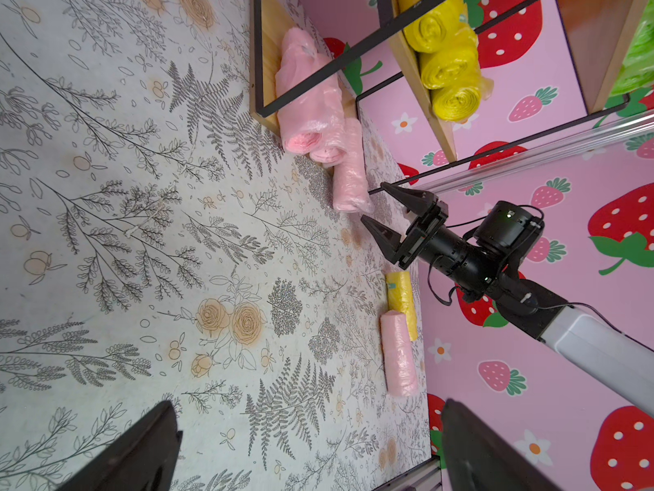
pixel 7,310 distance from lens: 13.8cm.
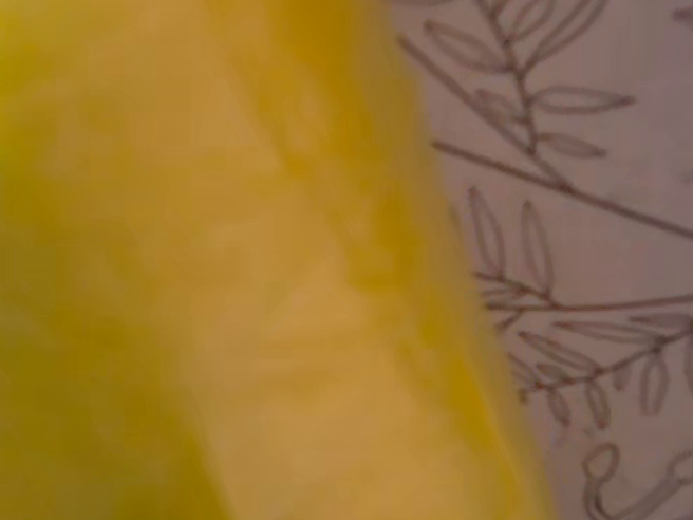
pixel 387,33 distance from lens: 7.1cm.
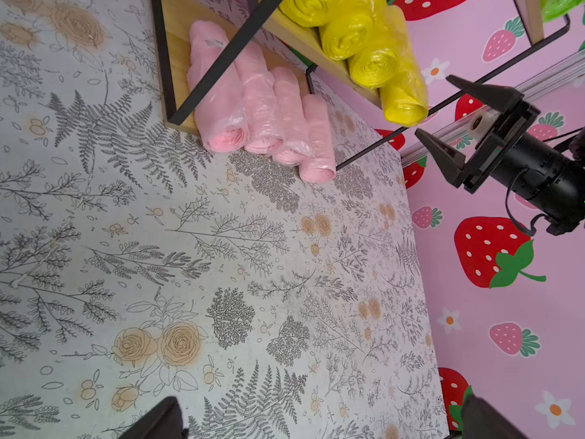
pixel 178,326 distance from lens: 29.1cm.
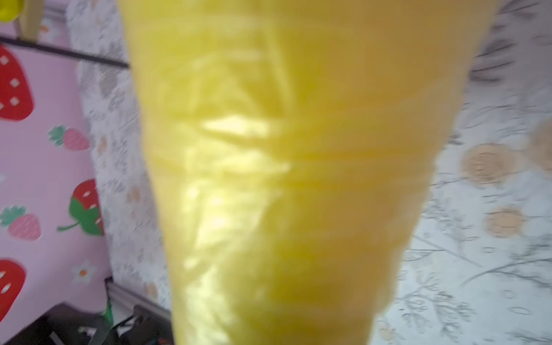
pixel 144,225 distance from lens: 52.4cm.
